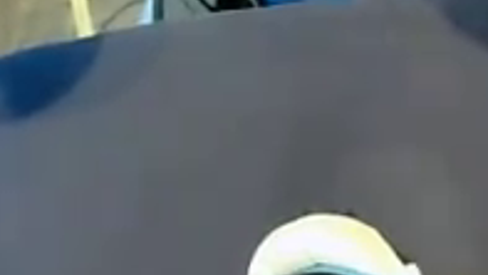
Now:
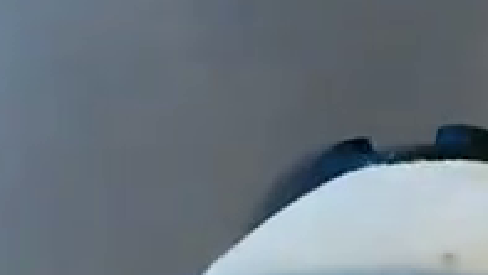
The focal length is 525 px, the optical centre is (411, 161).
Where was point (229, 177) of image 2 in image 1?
[216, 237]
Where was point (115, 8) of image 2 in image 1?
[144, 146]
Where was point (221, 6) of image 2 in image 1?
[207, 147]
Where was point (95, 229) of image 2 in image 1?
[141, 267]
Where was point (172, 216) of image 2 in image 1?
[186, 258]
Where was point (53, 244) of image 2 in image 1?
out of view
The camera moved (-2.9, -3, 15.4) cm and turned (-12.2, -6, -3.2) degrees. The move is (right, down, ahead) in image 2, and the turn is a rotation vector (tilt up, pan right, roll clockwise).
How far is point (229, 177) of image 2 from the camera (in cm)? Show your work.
Match in image 1: (216, 237)
Lens distortion: too large to triangulate
Depth ~ 15.4 cm
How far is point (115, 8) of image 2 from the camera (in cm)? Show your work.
Match in image 1: (144, 146)
Lens distortion: too large to triangulate
Depth ~ 16.9 cm
